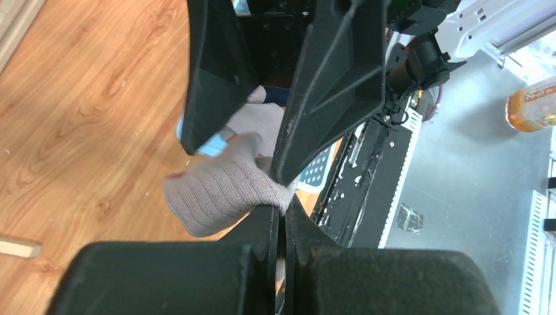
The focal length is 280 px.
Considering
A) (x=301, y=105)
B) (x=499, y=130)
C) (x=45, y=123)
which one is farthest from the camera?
(x=499, y=130)

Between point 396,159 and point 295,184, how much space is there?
46.1cm

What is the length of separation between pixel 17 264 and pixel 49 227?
5.0 cm

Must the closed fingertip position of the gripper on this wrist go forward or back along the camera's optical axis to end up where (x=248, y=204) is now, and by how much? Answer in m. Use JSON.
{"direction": "back", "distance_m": 0.034}

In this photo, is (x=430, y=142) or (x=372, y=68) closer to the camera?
(x=372, y=68)

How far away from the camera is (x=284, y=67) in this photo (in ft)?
0.60

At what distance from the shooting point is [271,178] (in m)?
0.12

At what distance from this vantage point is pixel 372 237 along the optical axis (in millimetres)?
492

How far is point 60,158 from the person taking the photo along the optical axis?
0.37 meters

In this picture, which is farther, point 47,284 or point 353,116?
point 47,284

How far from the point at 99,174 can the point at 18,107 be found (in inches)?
5.31

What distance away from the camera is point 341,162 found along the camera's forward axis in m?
0.51

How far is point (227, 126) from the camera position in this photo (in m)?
0.42

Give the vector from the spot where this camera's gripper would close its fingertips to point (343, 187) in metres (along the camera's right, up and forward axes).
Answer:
(0.108, -0.029, 0.351)

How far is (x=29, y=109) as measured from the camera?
0.38 metres

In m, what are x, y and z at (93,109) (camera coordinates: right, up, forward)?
(-0.270, 0.073, 0.400)

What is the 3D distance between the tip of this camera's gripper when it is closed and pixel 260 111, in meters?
0.30

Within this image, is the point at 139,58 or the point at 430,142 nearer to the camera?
the point at 139,58

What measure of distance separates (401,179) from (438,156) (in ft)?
0.38

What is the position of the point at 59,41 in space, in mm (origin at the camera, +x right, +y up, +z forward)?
(-323, 172, 404)

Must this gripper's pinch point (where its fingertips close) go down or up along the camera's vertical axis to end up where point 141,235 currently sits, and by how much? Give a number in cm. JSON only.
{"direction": "down", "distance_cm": 8.4}

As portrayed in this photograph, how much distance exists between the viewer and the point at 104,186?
1.258 feet

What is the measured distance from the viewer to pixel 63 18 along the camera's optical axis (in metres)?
0.41

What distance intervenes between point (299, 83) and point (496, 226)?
2.206ft

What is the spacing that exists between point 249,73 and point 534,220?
30.11 inches

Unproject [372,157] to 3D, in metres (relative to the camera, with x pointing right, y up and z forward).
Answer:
(0.168, 0.006, 0.531)

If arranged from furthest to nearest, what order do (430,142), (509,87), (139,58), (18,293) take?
(509,87)
(430,142)
(139,58)
(18,293)
